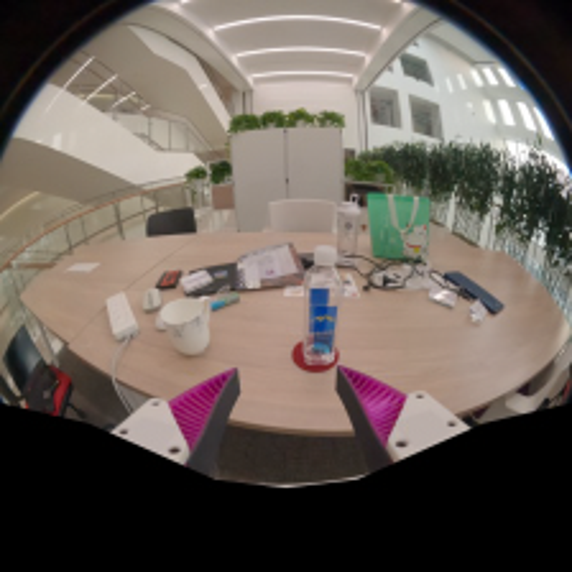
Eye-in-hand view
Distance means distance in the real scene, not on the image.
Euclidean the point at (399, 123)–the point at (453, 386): 294.5 inches
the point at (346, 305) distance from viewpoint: 22.1 inches
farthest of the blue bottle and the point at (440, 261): The point at (440, 261)
